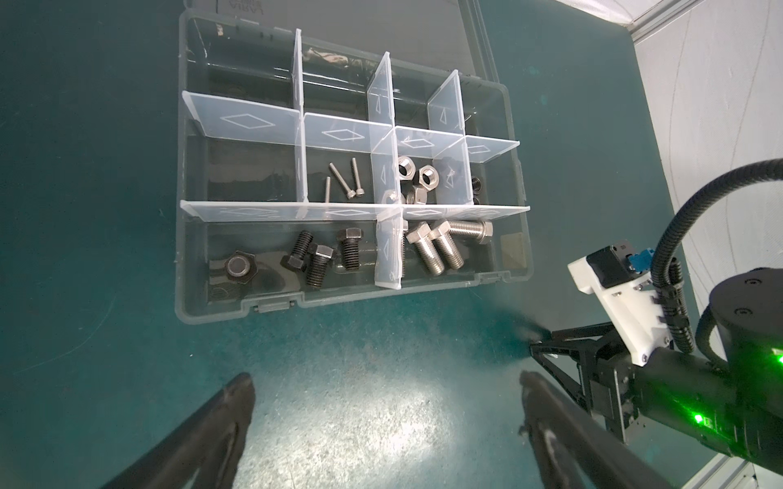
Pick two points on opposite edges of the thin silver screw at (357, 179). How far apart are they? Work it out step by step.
True size: about 3.7 cm
Opposite edges: (355, 157), (360, 196)
Size in the image = sqrt((360 - 355)^2 + (196 - 157)^2) = 39 px
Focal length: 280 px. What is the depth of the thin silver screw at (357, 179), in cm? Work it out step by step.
Depth = focal length * true size / size in the image = 280 * 3.7 / 39 = 26.6 cm
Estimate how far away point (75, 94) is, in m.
0.193
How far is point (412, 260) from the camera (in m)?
0.274
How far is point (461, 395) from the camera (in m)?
0.277
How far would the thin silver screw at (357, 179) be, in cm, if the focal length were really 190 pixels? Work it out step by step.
Depth = focal length * true size / size in the image = 190 * 3.7 / 39 = 18.0 cm
